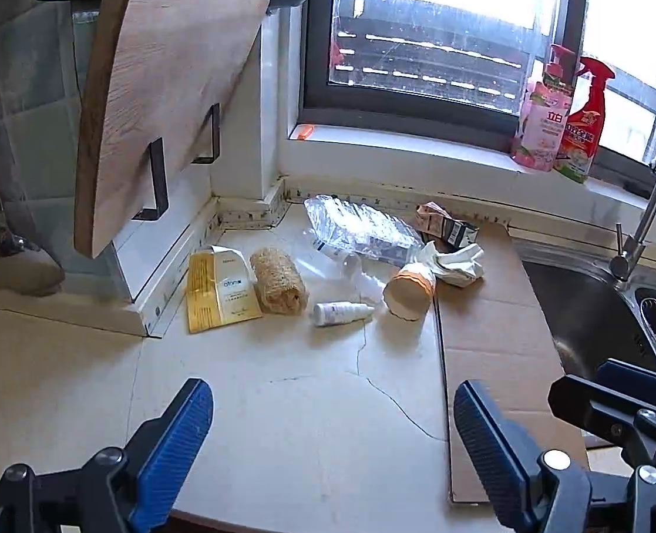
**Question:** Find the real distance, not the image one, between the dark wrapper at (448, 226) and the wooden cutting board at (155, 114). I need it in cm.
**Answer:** 44.5 cm

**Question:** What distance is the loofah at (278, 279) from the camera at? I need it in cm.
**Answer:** 41.1 cm

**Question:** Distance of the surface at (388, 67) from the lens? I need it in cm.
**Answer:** 67.7 cm

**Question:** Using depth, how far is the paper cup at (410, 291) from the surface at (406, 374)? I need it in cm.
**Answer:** 9.9 cm

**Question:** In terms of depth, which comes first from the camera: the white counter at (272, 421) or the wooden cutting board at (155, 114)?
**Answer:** The wooden cutting board

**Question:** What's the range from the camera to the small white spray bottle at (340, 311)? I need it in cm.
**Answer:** 41.1 cm

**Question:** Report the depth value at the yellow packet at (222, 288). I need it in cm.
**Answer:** 45.4 cm

